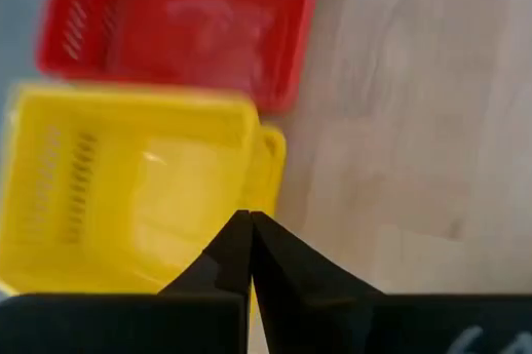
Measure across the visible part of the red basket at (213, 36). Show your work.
True size ≈ 15.2 cm
Opposite edges: (39, 48), (304, 48)
Size in the image = 304 − 39 = 265 px
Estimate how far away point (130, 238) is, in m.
0.23
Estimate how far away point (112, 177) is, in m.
0.23
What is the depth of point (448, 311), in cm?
3.4
